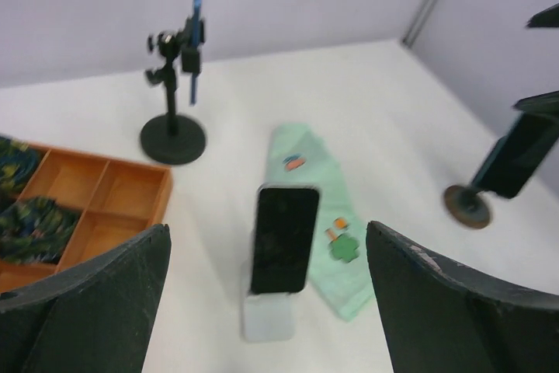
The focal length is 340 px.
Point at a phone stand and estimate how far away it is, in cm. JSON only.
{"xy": [267, 315], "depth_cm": 44.6}
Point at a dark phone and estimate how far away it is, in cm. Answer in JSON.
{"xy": [287, 205], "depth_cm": 36.1}
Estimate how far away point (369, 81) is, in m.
0.790
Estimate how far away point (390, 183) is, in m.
0.619
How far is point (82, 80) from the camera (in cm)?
62.8
